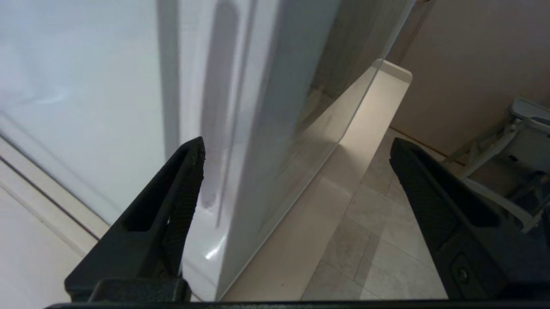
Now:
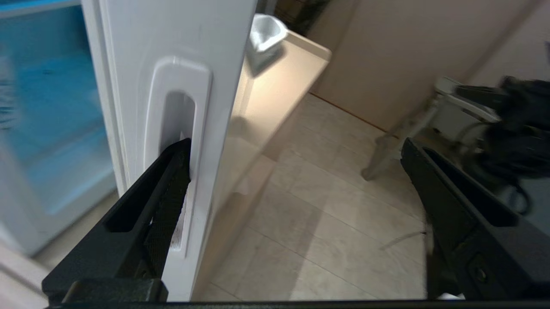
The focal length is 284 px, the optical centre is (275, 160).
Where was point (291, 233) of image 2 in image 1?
[348, 258]
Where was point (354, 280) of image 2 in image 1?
out of view
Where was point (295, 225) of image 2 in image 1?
[352, 250]
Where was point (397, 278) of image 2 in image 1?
out of view
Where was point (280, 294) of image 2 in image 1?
out of view
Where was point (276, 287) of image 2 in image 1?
out of view
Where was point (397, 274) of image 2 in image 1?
out of view
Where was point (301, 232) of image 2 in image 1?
[359, 259]
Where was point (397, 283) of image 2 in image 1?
out of view
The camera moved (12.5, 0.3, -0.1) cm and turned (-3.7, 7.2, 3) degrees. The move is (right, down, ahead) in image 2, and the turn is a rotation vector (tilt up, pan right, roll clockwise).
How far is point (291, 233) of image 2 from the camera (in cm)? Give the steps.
In image 1: (348, 258)
Lens distortion: small
With the camera's turn undone = (348, 258) rotated by (3.7, -7.2, -3) degrees = (314, 233)
Parallax in x = 314 − 291 = 23 px
Pixels from centre = 314 − 275 = 39 px
Depth = (focal length × move right − pixels from centre × move ahead) / parallax = (284 × 12.5 − 39 × (-0.1)) / 23 = (3550 − (-3.9)) / 23 = 3553.9 / 23 = 154.5 cm
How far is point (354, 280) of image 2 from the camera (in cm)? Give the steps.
In image 1: out of view, so can't triangulate
Depth ≈ 144.3 cm
